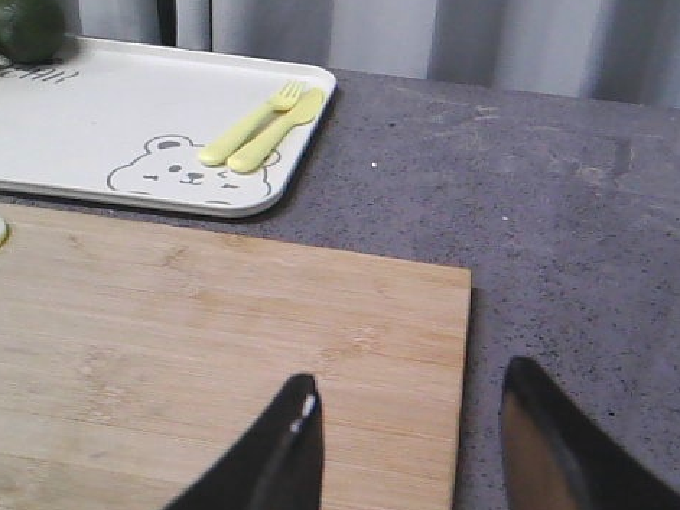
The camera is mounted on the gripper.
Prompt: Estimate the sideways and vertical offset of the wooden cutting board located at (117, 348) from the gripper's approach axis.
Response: left by 5.7 inches; down by 4.3 inches

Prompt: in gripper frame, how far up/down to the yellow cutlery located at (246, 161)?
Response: down by 2.8 inches

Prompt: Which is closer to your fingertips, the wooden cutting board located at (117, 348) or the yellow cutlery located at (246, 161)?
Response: wooden cutting board

